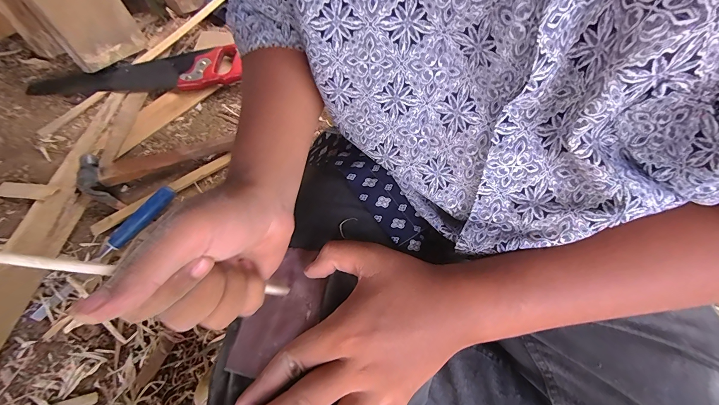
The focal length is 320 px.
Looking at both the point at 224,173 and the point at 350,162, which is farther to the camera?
the point at 224,173

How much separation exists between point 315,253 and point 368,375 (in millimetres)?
103

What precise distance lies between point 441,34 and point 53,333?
56.6cm

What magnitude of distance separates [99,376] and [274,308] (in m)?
0.327

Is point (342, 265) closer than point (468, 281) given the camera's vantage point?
No

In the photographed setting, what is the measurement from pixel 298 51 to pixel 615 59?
23.2 centimetres

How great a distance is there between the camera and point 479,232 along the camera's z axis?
250mm

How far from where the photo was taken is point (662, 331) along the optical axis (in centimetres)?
28.2

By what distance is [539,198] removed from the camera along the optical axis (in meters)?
0.228

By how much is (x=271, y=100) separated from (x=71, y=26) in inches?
22.28

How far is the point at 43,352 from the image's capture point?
1.354 ft

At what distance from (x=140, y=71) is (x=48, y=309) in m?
0.440

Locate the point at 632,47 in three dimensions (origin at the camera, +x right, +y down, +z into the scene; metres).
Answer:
(0.126, -0.071, 0.147)

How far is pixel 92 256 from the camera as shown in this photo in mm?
463

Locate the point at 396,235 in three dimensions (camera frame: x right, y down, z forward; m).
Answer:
(0.032, 0.028, 0.274)

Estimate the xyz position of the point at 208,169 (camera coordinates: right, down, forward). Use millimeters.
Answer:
(-250, -55, 527)

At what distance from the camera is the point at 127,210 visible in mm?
485

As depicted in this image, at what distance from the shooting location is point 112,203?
0.493 meters

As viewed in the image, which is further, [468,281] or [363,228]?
[363,228]

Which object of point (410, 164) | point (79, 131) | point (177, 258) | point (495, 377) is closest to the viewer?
point (177, 258)

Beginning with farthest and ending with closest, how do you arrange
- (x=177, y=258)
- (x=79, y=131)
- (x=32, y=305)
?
(x=79, y=131) > (x=32, y=305) > (x=177, y=258)

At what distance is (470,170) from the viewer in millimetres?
245

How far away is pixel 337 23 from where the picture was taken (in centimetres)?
21.1
